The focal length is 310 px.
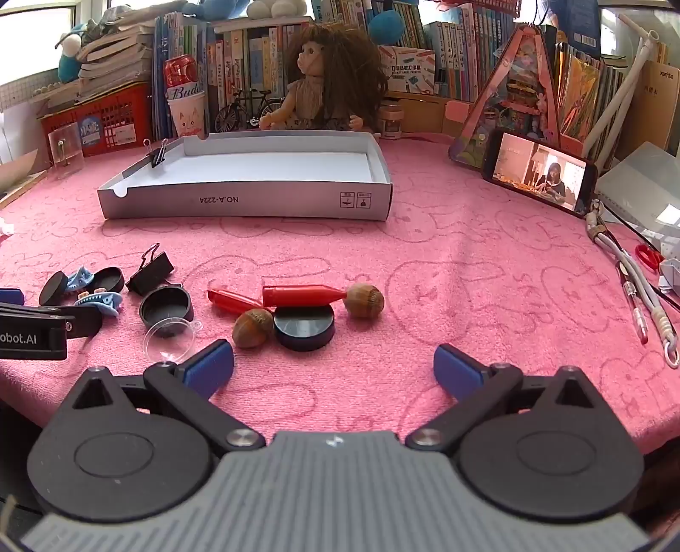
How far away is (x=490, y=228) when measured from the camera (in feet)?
0.927

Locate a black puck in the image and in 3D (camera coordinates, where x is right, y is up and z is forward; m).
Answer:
[304,327], at (-0.016, -0.030, 0.162)

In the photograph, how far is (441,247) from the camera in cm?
24.9

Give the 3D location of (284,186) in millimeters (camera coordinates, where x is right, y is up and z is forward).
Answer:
(-43, 71, 259)

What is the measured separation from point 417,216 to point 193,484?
0.943ft

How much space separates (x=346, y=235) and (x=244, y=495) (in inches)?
9.04

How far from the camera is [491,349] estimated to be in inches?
6.41

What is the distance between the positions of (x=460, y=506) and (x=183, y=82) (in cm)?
66.2

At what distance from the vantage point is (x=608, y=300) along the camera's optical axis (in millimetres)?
195

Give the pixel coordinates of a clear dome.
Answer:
(169,338)

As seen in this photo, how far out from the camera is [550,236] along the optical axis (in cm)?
27.7

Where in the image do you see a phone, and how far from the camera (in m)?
(540, 172), 0.351 m

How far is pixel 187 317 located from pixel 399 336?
12.2cm

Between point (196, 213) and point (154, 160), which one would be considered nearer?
point (196, 213)

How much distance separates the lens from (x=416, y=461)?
47 millimetres

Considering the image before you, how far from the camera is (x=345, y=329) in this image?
17.6cm

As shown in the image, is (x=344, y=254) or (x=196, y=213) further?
(x=196, y=213)

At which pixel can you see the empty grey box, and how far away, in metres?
(247, 199), 0.266 metres

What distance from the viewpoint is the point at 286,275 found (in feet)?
0.705

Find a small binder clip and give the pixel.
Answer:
[156,156]

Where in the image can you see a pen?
[633, 305]

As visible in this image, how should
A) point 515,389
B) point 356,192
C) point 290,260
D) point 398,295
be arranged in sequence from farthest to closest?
point 356,192 → point 290,260 → point 398,295 → point 515,389

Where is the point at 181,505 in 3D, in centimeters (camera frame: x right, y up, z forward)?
(-2.3, -3.6, 3.4)
